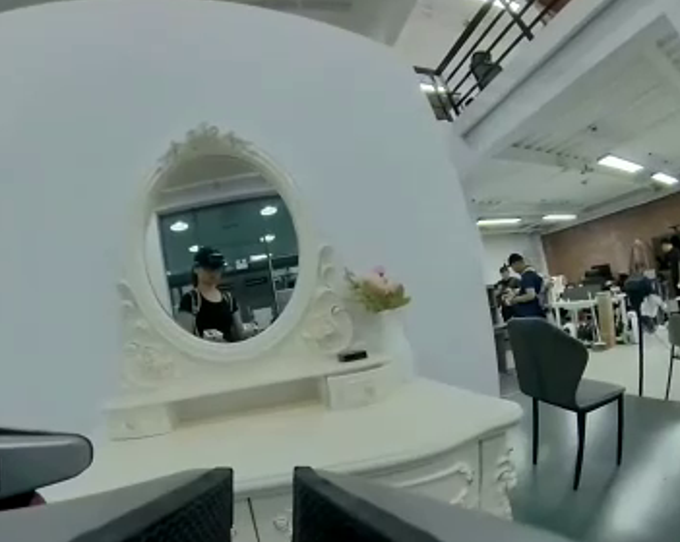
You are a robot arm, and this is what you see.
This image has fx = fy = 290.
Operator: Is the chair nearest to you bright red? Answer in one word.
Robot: No
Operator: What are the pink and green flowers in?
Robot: The flowers are in a white vase.
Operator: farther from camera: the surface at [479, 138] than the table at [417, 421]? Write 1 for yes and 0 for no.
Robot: 1
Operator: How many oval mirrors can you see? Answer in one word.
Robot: One
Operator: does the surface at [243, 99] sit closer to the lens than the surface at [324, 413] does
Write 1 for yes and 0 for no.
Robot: 0
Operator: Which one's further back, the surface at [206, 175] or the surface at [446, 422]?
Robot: the surface at [206, 175]
